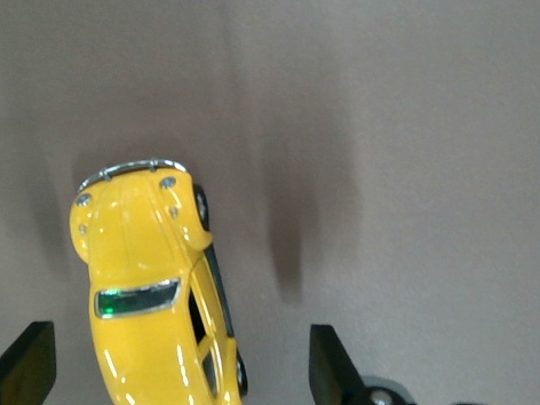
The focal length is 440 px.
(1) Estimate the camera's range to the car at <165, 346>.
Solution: 13.4 centimeters
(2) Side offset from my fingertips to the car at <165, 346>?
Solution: left: 0.5 centimeters
